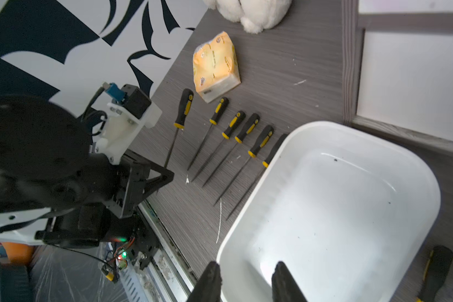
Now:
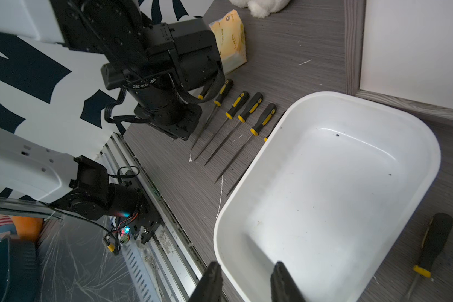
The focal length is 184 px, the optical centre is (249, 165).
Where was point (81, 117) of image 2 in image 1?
hidden
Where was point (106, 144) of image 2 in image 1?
hidden
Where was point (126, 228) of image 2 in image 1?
[123, 253]
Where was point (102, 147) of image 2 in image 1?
hidden
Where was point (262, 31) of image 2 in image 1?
[255, 47]
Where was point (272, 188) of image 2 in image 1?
[272, 213]
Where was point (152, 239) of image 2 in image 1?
[150, 264]
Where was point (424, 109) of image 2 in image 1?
[421, 138]
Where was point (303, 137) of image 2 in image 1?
[302, 162]
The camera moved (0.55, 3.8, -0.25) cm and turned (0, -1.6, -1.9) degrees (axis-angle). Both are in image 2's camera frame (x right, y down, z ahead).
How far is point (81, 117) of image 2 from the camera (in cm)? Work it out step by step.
Same point in image 1: hidden, so can't triangulate
Estimated depth ≈ 53.2 cm
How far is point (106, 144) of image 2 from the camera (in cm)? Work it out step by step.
Same point in image 1: hidden, so can't triangulate
Estimated depth ≈ 60.8 cm
